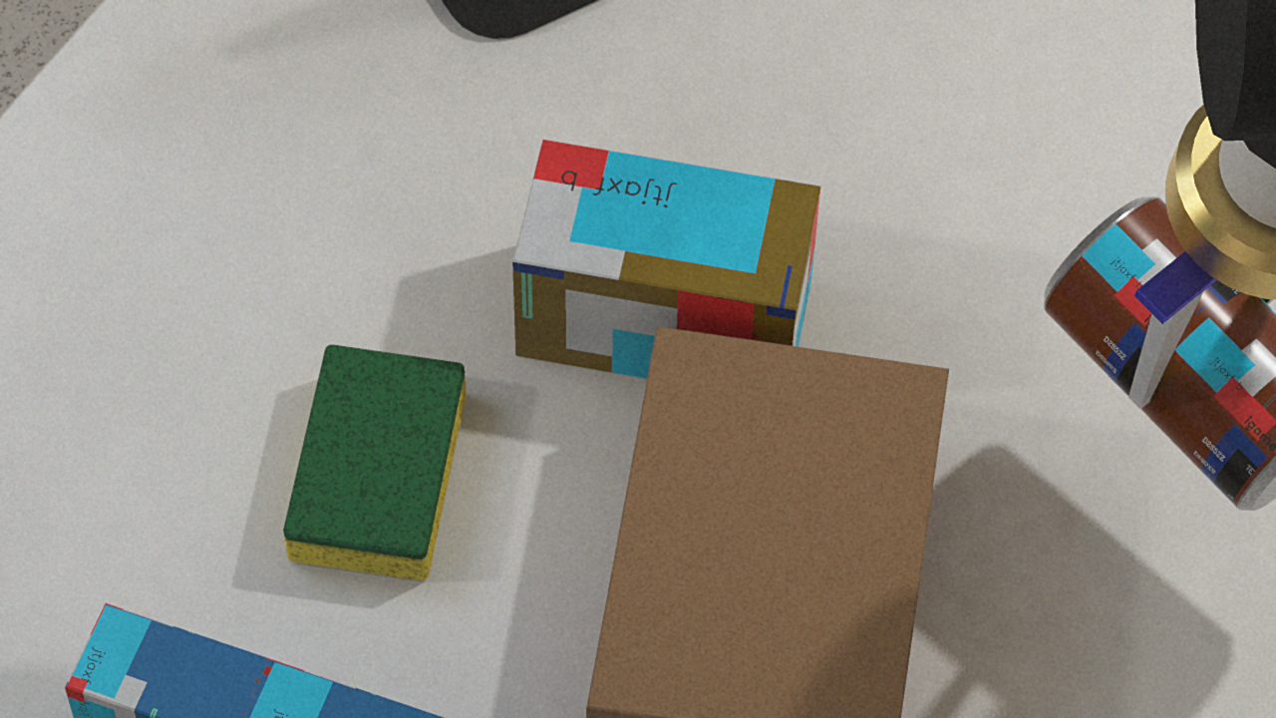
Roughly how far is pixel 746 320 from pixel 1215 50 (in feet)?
1.205

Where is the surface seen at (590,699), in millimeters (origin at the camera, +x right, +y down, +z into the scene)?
(-19, 136, 1489)

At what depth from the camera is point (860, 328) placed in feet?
5.433

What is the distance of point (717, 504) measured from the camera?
153.4 centimetres

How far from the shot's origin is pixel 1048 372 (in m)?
1.646

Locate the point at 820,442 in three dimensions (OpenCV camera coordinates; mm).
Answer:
(76, 35, 1549)

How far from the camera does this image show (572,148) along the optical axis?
5.265 ft

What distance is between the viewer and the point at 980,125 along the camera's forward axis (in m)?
1.711

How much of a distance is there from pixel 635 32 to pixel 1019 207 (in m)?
0.198

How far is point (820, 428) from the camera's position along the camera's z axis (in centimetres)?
155.2

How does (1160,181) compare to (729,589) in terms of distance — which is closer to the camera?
(729,589)

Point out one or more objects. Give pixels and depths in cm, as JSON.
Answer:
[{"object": "box", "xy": [656, 256], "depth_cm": 157.8}]

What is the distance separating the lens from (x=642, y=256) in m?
1.578

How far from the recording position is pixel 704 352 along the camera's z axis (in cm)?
157.0

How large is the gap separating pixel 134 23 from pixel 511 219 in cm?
20.7

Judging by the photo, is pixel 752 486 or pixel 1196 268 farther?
pixel 752 486

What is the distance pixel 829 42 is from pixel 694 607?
0.339m

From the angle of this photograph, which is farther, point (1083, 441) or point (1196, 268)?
point (1083, 441)
